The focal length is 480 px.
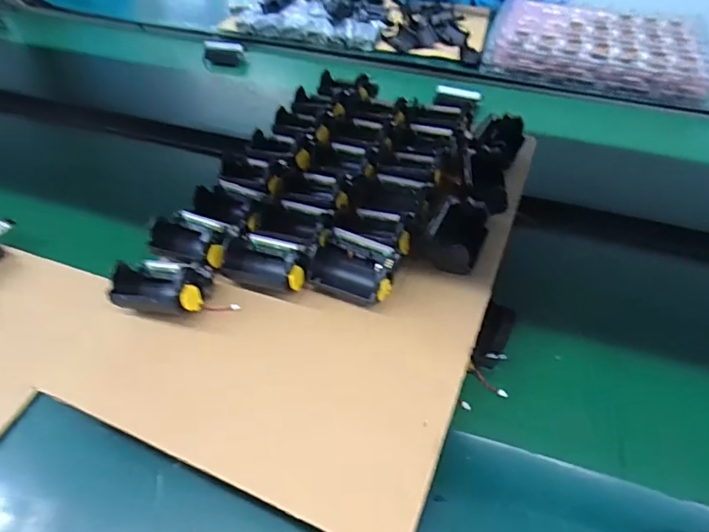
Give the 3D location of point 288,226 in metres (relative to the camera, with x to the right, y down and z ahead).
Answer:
(-0.065, -0.038, 0.473)

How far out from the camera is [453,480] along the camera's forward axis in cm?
36.6

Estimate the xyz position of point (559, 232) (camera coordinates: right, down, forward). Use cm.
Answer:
(25.0, -4.0, 59.0)

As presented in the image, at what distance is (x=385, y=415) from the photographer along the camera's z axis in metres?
0.356

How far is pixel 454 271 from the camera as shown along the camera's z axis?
444 mm

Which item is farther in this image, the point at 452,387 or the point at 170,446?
the point at 452,387

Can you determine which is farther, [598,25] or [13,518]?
[598,25]

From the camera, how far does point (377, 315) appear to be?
16.39 inches

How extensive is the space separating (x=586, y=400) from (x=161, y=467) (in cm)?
34.8

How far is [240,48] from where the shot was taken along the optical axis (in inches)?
32.98

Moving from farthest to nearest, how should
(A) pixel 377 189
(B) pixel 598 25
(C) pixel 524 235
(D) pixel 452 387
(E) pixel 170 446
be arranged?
(B) pixel 598 25, (C) pixel 524 235, (A) pixel 377 189, (D) pixel 452 387, (E) pixel 170 446

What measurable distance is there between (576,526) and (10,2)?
1257mm

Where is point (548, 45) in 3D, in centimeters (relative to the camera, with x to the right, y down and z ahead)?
(32.8, -37.2, 81.6)

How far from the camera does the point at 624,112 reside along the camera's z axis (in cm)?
80.7

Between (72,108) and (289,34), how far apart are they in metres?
0.444

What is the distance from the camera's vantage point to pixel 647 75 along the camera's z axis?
768 millimetres

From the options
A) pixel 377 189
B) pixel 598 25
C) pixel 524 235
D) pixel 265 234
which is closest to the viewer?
pixel 265 234

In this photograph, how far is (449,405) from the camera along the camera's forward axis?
0.358 meters

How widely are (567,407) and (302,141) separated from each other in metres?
0.365

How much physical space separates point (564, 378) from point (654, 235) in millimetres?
278

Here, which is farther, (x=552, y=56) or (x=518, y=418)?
(x=552, y=56)

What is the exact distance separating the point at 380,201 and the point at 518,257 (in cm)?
19.9

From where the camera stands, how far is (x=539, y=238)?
59.3cm
